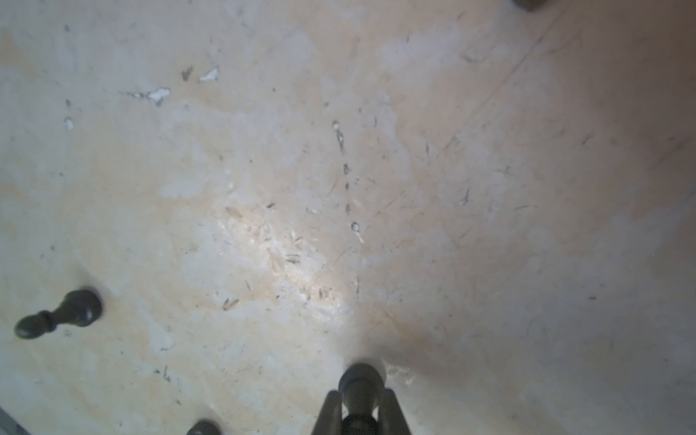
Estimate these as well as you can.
Please determine how far apart the desk near (400, 162) and the black pawn near (359, 380) are.
A) 3 in B) 2 in C) 5 in
Answer:
A)
Given 2.4 in, is the desk near (400, 162) nearer the camera than that?
A) No B) Yes
Answer:
A)
What is the depth value of the spot at (141, 348)?
A) 2 in B) 24 in C) 11 in D) 5 in
Answer:
D)
Please compare the spot at (430, 423) and the spot at (685, 207) and say which is nearer to the camera.
A) the spot at (430, 423) B) the spot at (685, 207)
Answer:
B)
